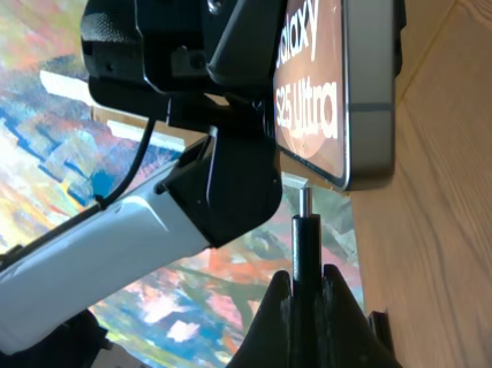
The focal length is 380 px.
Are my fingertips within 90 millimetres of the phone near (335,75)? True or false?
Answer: True
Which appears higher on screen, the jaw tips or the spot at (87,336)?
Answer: The jaw tips
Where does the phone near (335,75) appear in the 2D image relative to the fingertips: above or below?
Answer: Above
